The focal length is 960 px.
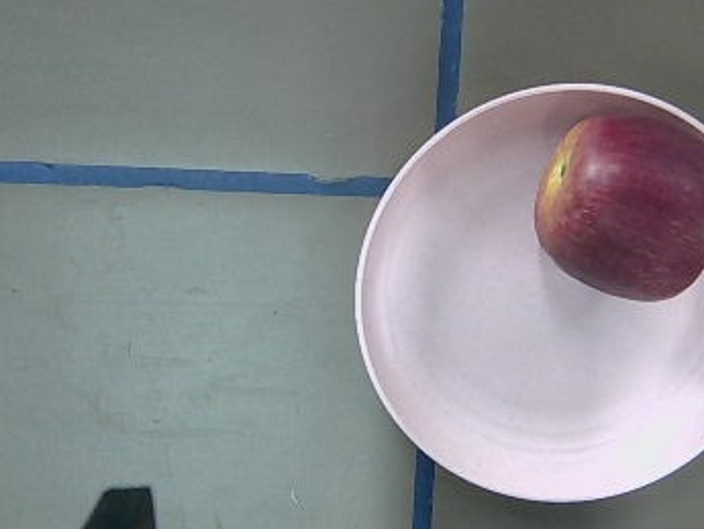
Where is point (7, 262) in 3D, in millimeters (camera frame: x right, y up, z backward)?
(-168, 1, -470)

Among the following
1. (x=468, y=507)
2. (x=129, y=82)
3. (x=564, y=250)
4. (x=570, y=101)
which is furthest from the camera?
(x=468, y=507)

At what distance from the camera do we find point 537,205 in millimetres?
420

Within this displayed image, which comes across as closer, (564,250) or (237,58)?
(564,250)

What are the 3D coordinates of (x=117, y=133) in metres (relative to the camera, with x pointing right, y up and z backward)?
(-0.111, 0.062, -0.457)

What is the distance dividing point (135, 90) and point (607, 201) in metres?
0.22

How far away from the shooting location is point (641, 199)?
0.37m

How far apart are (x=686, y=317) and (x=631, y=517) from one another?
0.11m

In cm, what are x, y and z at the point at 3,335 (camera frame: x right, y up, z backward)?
(-17.3, -3.6, -47.7)

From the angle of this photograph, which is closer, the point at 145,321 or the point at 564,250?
the point at 564,250

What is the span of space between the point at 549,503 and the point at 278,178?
21.5 cm

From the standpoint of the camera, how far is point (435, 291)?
459 millimetres

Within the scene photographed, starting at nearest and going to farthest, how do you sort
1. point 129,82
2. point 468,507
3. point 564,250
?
1. point 564,250
2. point 129,82
3. point 468,507

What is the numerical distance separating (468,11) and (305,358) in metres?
0.18

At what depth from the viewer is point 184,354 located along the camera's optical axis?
1.563 ft

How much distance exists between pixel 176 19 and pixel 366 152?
0.11 m

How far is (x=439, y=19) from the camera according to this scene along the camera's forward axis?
444 millimetres

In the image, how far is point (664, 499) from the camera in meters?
0.48

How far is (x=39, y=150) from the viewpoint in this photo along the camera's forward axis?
45.9cm

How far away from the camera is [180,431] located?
0.48 m

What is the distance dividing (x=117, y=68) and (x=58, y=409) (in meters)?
0.17

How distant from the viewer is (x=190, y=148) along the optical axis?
457 mm

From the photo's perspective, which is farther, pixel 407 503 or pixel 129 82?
pixel 407 503
